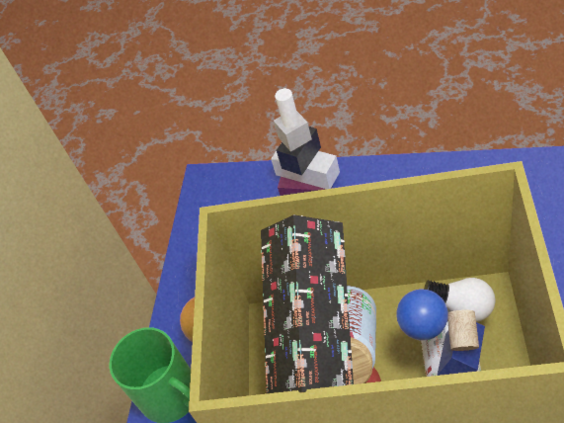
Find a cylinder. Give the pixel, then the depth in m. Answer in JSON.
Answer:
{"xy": [462, 330], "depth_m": 0.838}

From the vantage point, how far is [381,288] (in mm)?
1064

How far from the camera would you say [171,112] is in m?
2.492

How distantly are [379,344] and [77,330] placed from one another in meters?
0.577

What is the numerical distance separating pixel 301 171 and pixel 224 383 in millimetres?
363

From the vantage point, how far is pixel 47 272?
1.239 metres

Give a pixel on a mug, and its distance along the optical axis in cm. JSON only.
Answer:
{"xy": [145, 367], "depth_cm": 103.6}

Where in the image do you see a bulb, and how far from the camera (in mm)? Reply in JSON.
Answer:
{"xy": [465, 296], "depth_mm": 912}

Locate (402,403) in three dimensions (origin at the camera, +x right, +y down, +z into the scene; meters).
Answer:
(0.120, 0.192, 0.767)

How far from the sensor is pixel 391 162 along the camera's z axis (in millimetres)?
1199

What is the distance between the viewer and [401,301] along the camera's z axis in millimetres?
853

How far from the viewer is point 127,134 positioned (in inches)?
97.16

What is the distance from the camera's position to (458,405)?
77.4 cm

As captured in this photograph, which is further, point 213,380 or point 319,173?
point 319,173

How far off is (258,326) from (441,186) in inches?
13.23

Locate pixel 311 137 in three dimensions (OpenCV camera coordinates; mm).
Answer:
(43, -107, 1119)

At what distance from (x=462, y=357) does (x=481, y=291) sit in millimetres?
94

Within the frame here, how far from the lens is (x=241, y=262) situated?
1.007m
